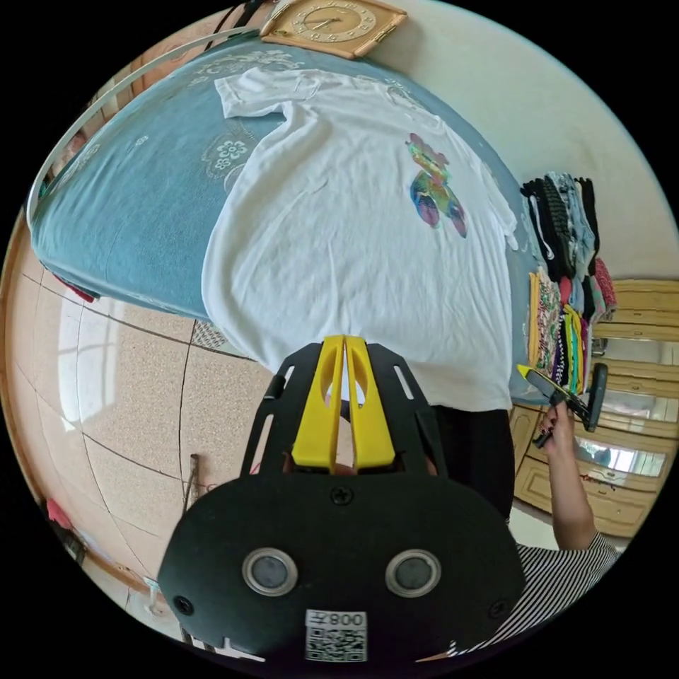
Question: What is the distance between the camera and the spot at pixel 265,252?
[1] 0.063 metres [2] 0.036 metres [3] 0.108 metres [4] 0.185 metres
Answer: [4]

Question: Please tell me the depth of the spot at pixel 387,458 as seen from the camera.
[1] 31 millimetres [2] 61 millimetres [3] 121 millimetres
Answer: [2]

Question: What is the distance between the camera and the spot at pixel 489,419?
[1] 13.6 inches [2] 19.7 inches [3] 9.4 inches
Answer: [1]

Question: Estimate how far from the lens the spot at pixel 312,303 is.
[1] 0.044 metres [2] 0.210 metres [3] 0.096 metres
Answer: [2]

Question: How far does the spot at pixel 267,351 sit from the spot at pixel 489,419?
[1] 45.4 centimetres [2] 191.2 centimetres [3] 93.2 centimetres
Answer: [1]

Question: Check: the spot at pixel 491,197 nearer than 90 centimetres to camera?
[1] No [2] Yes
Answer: [2]

